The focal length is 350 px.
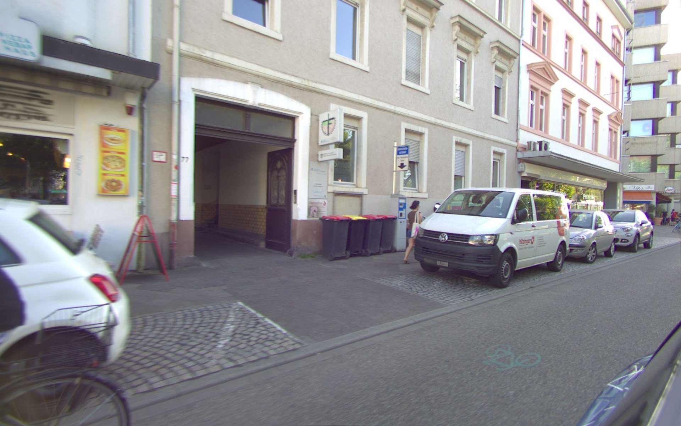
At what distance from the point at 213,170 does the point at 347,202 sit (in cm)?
812

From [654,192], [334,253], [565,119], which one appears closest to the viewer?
[334,253]

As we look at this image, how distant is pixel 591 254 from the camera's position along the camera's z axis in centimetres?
1020

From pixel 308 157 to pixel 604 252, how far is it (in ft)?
35.4

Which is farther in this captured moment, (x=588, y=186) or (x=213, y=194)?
(x=588, y=186)

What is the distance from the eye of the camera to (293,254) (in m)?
8.82

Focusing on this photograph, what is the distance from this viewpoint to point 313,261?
8.23 m

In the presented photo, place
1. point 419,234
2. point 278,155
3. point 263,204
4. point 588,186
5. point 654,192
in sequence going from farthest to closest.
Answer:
point 654,192 > point 588,186 > point 263,204 > point 278,155 > point 419,234

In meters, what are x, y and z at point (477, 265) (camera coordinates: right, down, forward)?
(2.62, 1.01, 6.51)

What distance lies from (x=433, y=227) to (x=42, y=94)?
7296 mm

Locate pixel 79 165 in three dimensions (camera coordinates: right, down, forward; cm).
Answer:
(-452, -74, 620)

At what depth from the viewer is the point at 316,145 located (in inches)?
363

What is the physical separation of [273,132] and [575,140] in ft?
65.7

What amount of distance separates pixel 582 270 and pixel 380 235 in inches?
199

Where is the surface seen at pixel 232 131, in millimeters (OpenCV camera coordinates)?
(-2360, -1699, 8033)

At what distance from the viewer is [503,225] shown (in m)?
6.64

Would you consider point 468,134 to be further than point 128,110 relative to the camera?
Yes

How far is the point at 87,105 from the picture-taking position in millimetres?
6211

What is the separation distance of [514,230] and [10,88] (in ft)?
29.2

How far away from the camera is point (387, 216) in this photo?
985 cm

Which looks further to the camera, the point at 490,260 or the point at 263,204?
the point at 263,204

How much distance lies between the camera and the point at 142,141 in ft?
21.6

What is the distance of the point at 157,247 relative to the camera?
6214mm
